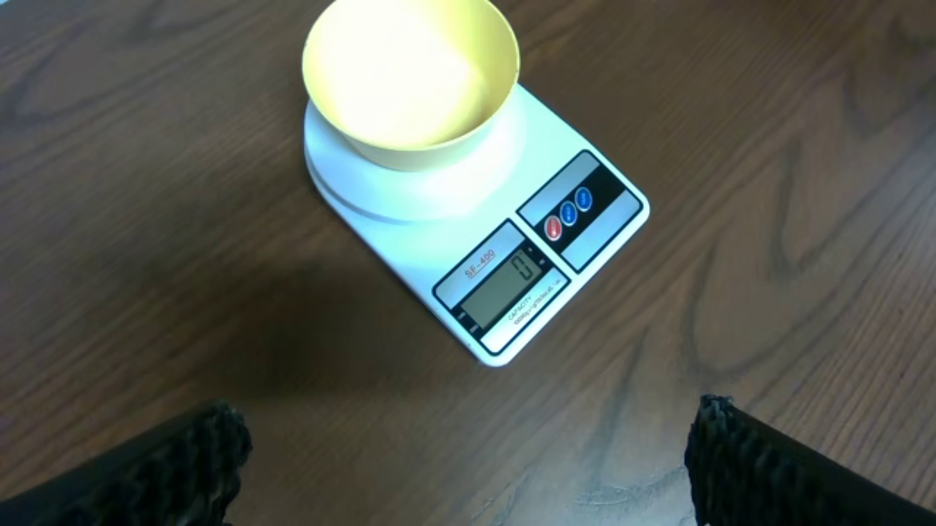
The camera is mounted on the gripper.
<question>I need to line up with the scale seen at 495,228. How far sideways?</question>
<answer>Right: 1.5 centimeters.</answer>
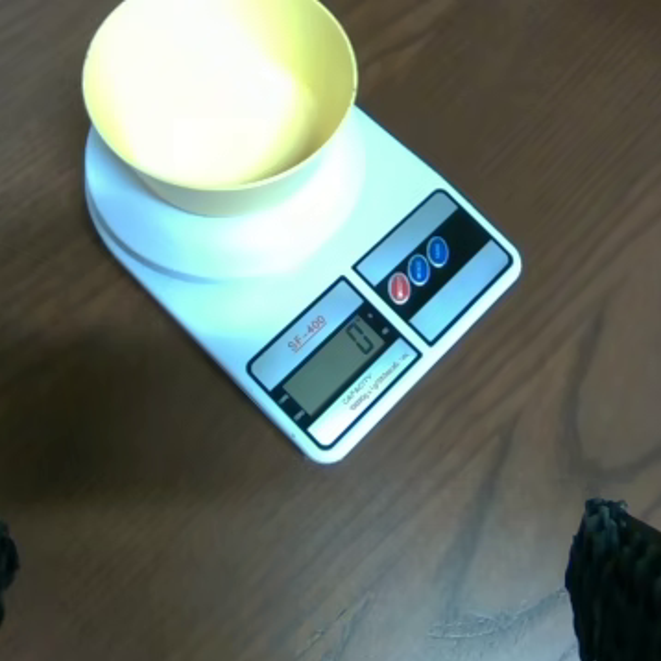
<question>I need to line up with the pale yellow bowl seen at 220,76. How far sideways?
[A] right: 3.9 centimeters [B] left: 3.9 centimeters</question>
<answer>[B]</answer>
